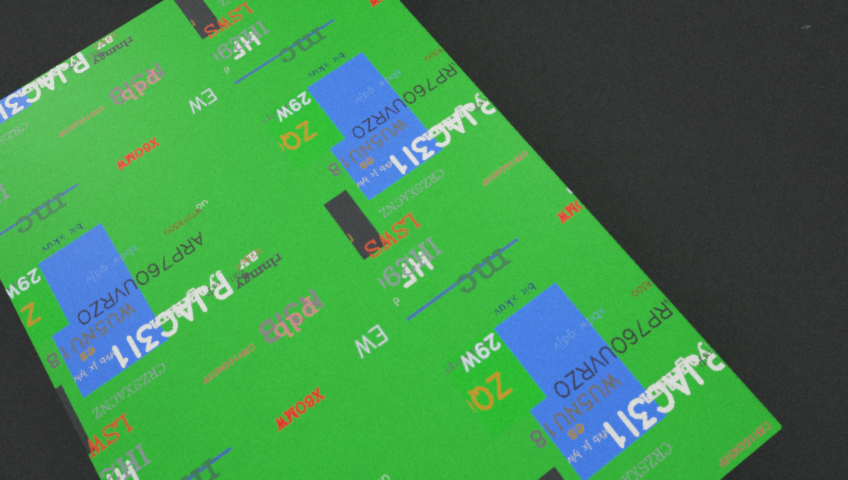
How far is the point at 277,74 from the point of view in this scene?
8.51 inches

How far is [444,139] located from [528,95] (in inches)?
2.07

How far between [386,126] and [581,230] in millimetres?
69

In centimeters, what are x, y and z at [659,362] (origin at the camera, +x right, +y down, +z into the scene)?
(6.4, 3.3, 17.6)

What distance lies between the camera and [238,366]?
0.607 ft

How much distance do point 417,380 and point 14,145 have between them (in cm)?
15.5

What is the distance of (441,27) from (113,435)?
0.18 m

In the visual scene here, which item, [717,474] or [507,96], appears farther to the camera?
[507,96]

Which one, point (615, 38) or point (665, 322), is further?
point (615, 38)

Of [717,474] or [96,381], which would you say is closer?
[717,474]

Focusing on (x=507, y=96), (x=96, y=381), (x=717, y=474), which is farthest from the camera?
(x=507, y=96)

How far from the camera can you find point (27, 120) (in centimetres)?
21.8

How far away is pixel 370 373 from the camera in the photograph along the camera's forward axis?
0.595ft

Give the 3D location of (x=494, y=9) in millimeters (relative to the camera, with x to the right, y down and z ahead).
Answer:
(27, -89, 252)

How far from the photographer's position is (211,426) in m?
0.18

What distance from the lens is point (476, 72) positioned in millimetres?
244

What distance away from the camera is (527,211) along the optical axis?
193 mm

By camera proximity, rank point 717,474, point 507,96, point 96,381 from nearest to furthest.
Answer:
point 717,474
point 96,381
point 507,96

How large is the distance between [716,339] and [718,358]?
0.03 m

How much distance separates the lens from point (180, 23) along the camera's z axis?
226 mm

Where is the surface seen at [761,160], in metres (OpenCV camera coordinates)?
(0.116, -0.027, 0.224)

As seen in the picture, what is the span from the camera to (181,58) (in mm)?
221

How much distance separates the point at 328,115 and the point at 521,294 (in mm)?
84
